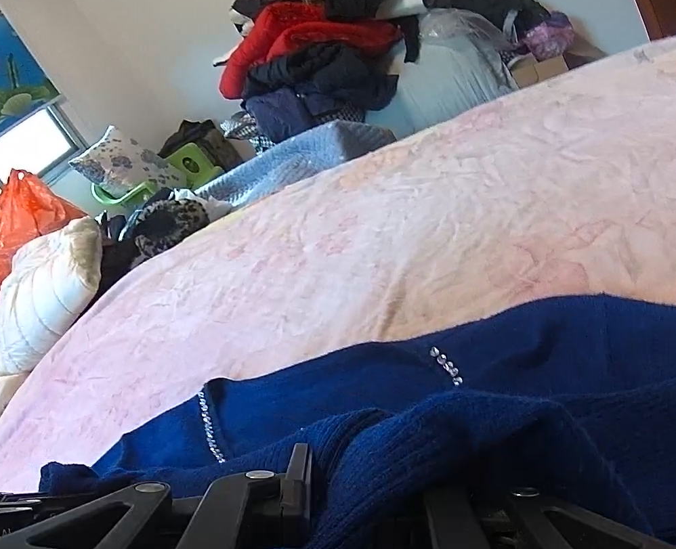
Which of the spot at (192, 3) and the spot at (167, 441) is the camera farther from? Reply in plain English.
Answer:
Measured from the camera, the farther of the spot at (192, 3) and the spot at (167, 441) is the spot at (192, 3).
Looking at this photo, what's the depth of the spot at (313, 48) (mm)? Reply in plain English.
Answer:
The distance from the camera to the spot at (313, 48) is 1649 mm.
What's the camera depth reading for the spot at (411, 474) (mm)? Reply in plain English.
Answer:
Looking through the camera, the spot at (411, 474) is about 92 mm away.
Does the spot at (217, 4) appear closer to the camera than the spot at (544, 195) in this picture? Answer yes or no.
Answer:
No
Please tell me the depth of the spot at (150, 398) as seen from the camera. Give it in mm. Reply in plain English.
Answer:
The z-distance from the camera to the spot at (150, 398) is 436 mm.
